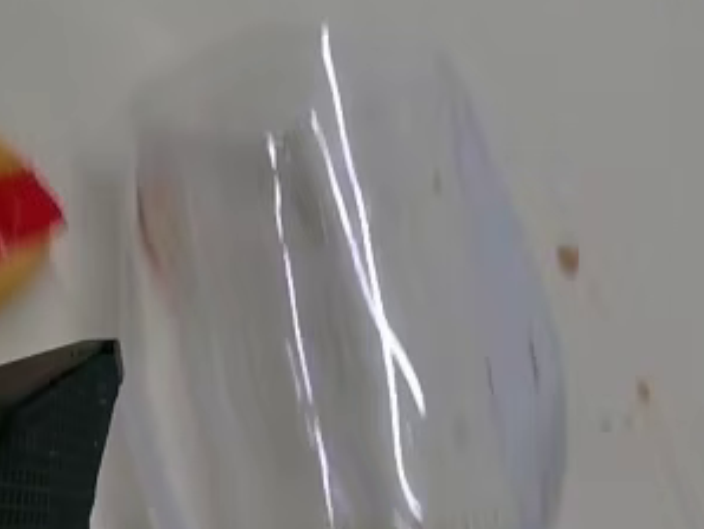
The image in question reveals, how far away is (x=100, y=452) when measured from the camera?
0.309ft

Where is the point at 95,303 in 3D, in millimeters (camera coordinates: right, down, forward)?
(-48, 7, 174)

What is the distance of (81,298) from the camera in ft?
0.56

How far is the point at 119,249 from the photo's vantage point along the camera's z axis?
18.2 centimetres

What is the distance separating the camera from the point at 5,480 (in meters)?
0.07

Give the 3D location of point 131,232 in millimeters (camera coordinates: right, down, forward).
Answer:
(-44, -6, 186)

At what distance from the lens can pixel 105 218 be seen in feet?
0.60

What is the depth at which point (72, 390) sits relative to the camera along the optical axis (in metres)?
0.09

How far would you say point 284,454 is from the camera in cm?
19.3

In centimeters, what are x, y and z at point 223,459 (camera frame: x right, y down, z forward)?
(-2.6, 3.9, 18.4)

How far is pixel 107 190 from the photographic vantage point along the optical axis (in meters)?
0.18

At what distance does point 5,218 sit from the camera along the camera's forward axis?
16.5cm
